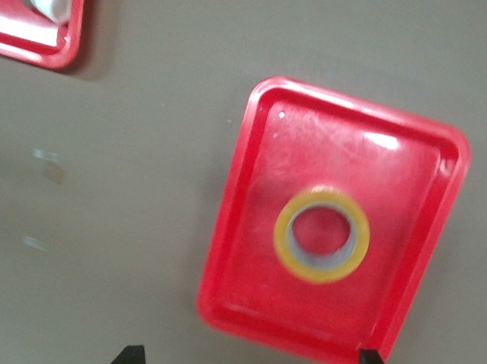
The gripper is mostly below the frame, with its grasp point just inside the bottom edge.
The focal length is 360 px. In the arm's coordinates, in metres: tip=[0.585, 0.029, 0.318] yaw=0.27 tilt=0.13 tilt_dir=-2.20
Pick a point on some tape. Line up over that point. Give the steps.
Tape: at (312, 268)
Going straight down, the gripper lands at: (292, 225)
Offset right in the image ≈ 0.026 m
Offset up in the image ≈ -0.050 m
Image right, in the arm's axes = (cos(yaw), sin(yaw)) = (cos(0.27), sin(0.27)) = (0.964, 0.267)
Image up, in the arm's axes = (-sin(yaw), cos(yaw)) = (-0.267, 0.964)
Move = offset right × image right + offset up × image up = 0.026 × (0.964, 0.267) + (-0.050) × (-0.267, 0.964) = (0.038, -0.041) m
Goal = tip + move = (0.585, 0.029) + (0.038, -0.041) = (0.623, -0.012) m
Length of the move = √(0.038² + (-0.041)²) = 0.056 m
Lined up already (within 0.02 m)? 0.056 ≥ 0.02, so no
